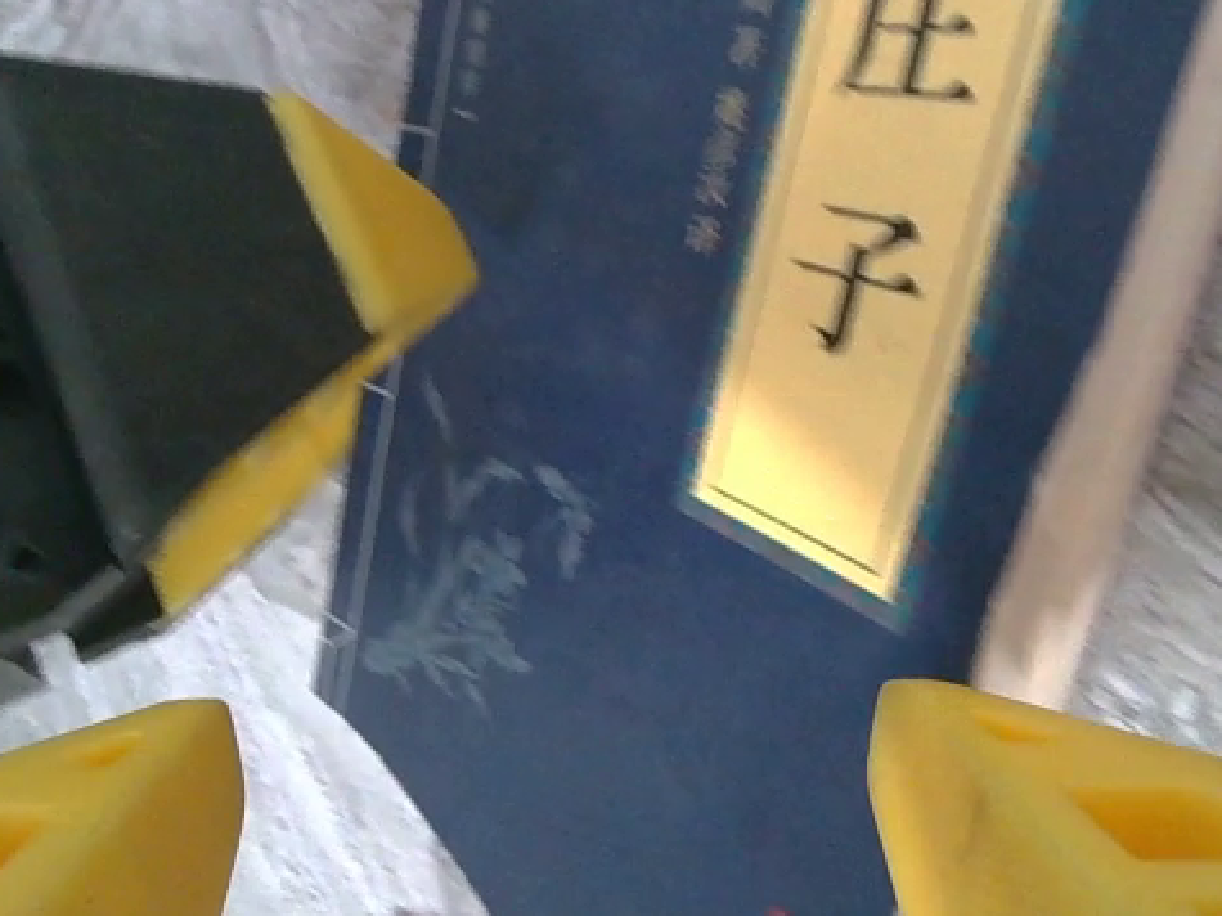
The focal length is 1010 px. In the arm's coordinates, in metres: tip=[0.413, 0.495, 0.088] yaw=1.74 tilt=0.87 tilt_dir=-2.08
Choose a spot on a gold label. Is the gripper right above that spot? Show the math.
Gold label: pixel (911, 153)
Spot straight below the gripper: (820, 638)
Error right in the image ≈ 0.017 m
Error up in the image ≈ 0.061 m
Image right, in the arm's axes = (cos(yaw), sin(yaw)) = (cos(1.74), sin(1.74)) = (-0.168, 0.986)
Image up, in the arm's axes = (-sin(yaw), cos(yaw)) = (-0.986, -0.168)
Move = error right × image right + error up × image up = 0.017 × (-0.168, 0.986) + 0.061 × (-0.986, -0.168) = (-0.063, 0.007) m
New position = tip + move = (0.413, 0.495) + (-0.063, 0.007) = (0.350, 0.502) m
Distance to move = √((-0.063)² + 0.007²) = 0.063 m
Lined up (within 0.02 m)? 0.063 ≥ 0.02, so no
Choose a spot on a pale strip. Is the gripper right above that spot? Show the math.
Pale strip: pixel (1156, 330)
Spot straight below the gripper: (820, 638)
Error right in the image ≈ 0.039 m
Error up in the image ≈ 0.038 m
Image right, in the arm's axes = (cos(yaw), sin(yaw)) = (cos(1.74), sin(1.74)) = (-0.168, 0.986)
Image up, in the arm's axes = (-sin(yaw), cos(yaw)) = (-0.986, -0.168)
Move = error right × image right + error up × image up = 0.039 × (-0.168, 0.986) + 0.038 × (-0.986, -0.168) = (-0.044, 0.032) m
New position = tip + move = (0.413, 0.495) + (-0.044, 0.032) = (0.369, 0.527) m
Distance to move = √((-0.044)² + 0.032²) = 0.054 m
Lined up (within 0.02 m)? 0.054 ≥ 0.02, so no
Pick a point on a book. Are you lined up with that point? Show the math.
Book: pixel (590, 590)
Spot straight below the gripper: (820, 638)
Error right in the image ≈ -0.040 m
Error up in the image ≈ 0.003 m
Image right, in the arm's axes = (cos(yaw), sin(yaw)) = (cos(1.74), sin(1.74)) = (-0.168, 0.986)
Image up, in the arm's axes = (-sin(yaw), cos(yaw)) = (-0.986, -0.168)
Move = error right × image right + error up × image up = -0.040 × (-0.168, 0.986) + 0.003 × (-0.986, -0.168) = (0.004, -0.040) m
New position = tip + move = (0.413, 0.495) + (0.004, -0.040) = (0.417, 0.455) m
Distance to move = √(0.004² + (-0.040)²) = 0.040 m
Lined up (within 0.02 m)? 0.040 ≥ 0.02, so no
